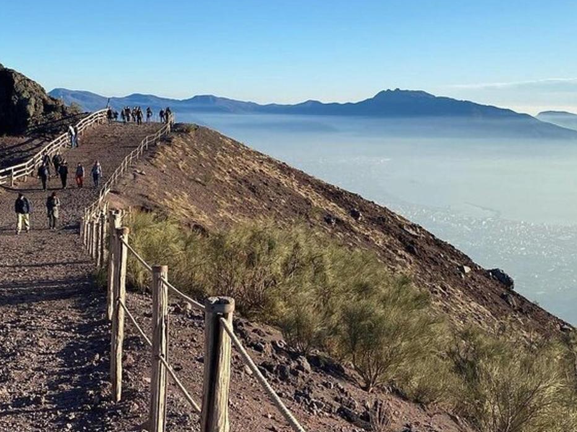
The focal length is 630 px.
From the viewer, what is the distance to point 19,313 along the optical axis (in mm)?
9535

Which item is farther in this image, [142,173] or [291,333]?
[142,173]

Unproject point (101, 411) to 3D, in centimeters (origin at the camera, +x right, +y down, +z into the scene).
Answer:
(-181, 189, 606)

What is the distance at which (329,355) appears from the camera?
10.6 meters

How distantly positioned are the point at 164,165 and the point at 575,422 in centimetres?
2859

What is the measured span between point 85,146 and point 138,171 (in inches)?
420

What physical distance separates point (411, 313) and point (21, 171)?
2359 cm

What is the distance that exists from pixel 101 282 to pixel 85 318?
1.85m

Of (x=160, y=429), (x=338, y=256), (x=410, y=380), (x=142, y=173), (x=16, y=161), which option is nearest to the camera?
(x=160, y=429)

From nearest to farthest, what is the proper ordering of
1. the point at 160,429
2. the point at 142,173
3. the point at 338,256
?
1. the point at 160,429
2. the point at 338,256
3. the point at 142,173

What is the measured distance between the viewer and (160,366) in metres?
4.81

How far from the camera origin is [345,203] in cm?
4169

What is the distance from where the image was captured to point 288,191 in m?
39.9

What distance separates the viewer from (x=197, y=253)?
42.9 feet

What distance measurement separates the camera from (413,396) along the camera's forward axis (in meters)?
10.1

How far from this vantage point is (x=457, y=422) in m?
9.67

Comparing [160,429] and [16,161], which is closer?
[160,429]

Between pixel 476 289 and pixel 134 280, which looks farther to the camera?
pixel 476 289

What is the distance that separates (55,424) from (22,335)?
298 centimetres

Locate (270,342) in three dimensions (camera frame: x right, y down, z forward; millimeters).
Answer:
(-276, 1909, 9486)

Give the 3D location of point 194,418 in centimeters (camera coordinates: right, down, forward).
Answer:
(-90, 193, 600)

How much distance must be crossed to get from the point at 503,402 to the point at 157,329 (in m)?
4.81

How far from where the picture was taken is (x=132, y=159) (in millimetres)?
33773
